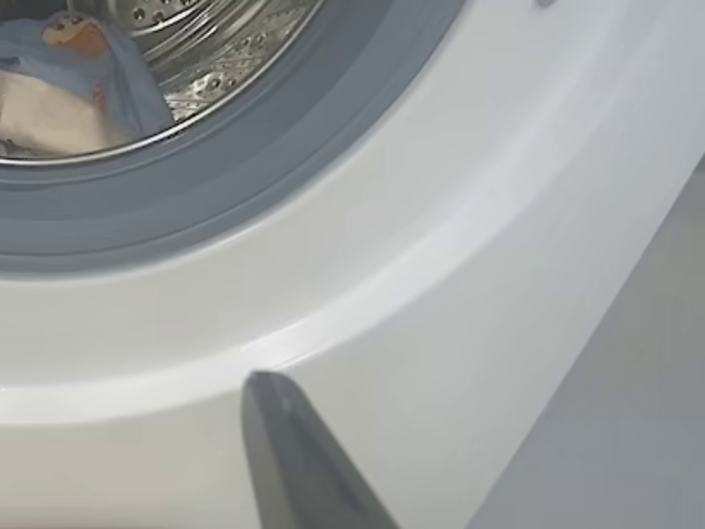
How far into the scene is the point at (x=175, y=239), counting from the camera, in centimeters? 36.3
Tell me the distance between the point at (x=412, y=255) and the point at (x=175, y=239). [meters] 0.110
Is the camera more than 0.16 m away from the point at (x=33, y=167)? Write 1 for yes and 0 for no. 1
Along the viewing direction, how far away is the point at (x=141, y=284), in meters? 0.373
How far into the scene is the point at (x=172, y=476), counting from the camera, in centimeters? 43.2
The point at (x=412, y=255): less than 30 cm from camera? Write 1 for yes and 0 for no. 0
